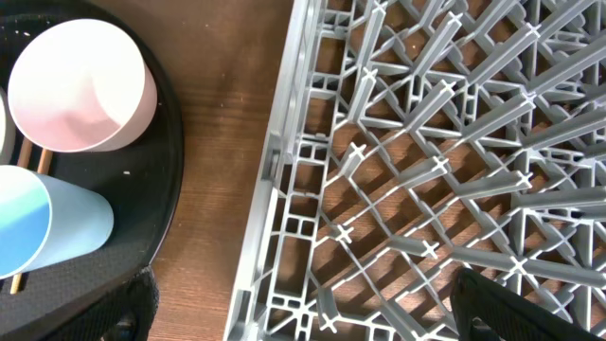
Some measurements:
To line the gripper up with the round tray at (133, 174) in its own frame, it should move 6 inches left and 2 inches down.
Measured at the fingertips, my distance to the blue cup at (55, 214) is 8 inches.
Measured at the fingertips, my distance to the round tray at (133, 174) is 10 inches.
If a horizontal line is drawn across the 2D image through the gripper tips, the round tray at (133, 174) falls above it.
